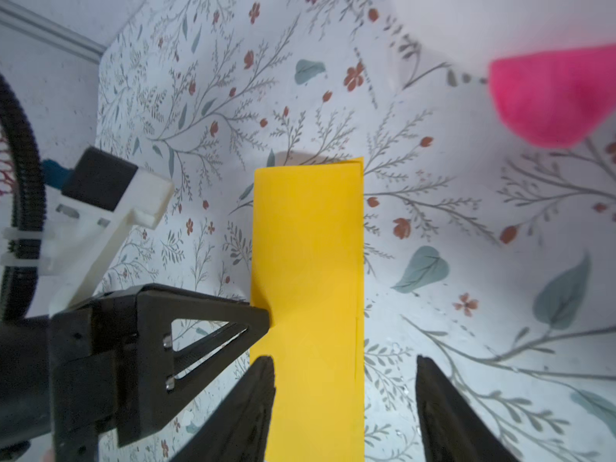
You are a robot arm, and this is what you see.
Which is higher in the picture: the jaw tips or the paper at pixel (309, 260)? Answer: the paper at pixel (309, 260)
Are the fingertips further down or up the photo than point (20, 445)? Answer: up
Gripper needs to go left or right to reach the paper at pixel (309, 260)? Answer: left
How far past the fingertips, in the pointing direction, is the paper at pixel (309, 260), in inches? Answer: 3.6
